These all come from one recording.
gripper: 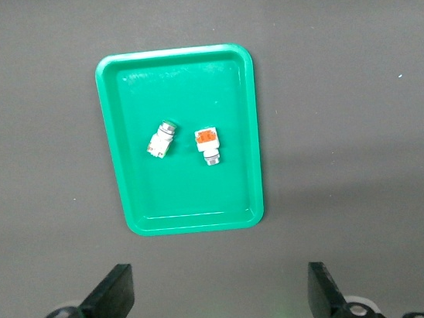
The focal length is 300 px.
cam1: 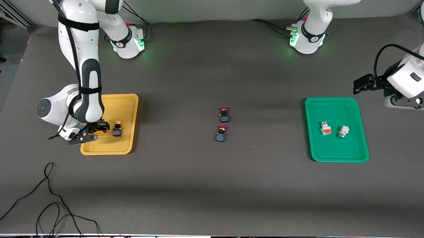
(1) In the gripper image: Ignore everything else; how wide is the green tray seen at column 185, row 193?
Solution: roughly 264 mm
